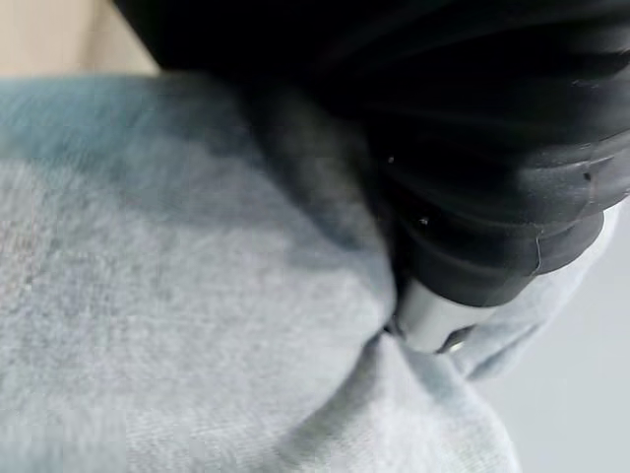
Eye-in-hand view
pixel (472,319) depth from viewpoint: 7 centimetres
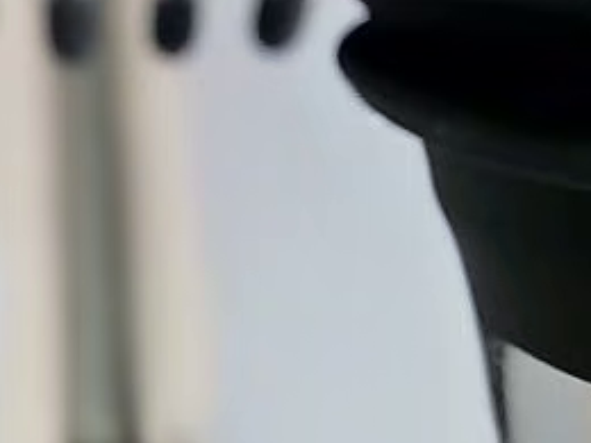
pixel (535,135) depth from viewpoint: 8 centimetres
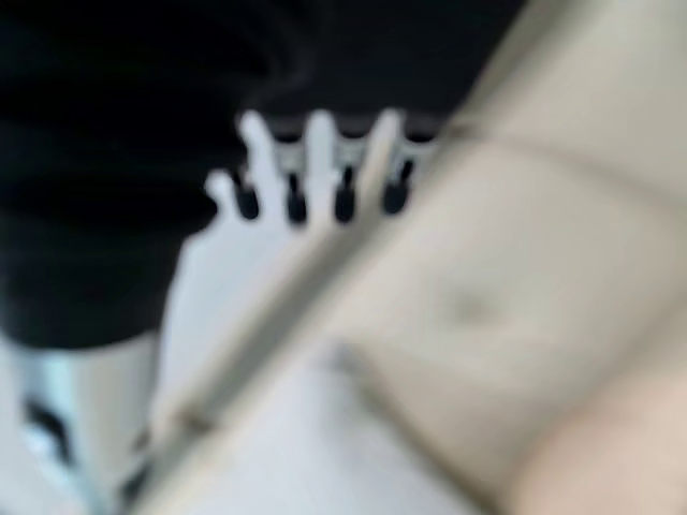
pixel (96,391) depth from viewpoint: 13 centimetres
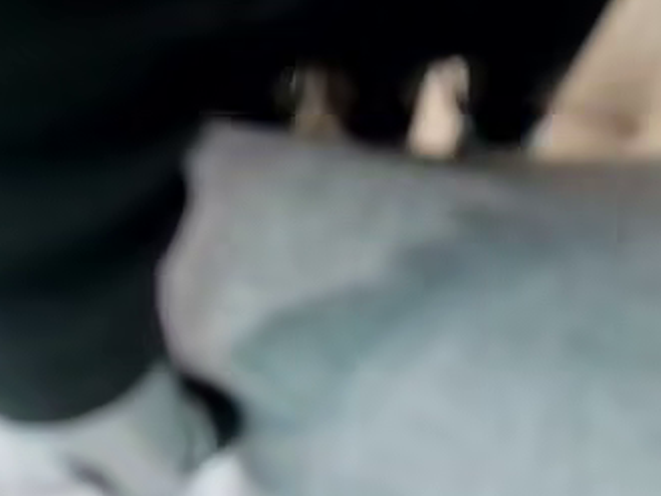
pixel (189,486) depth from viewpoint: 11 centimetres
